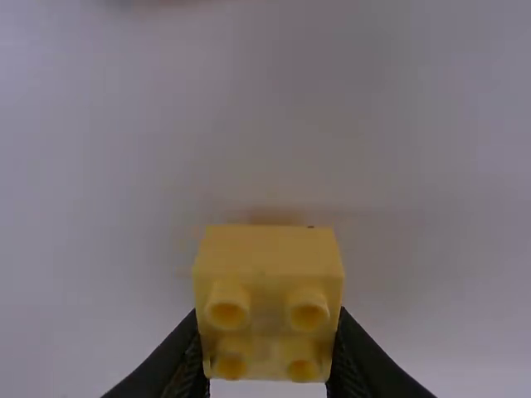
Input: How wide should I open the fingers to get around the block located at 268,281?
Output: About 3.2 centimeters.
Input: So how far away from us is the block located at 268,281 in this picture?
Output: About 6.9 centimeters.
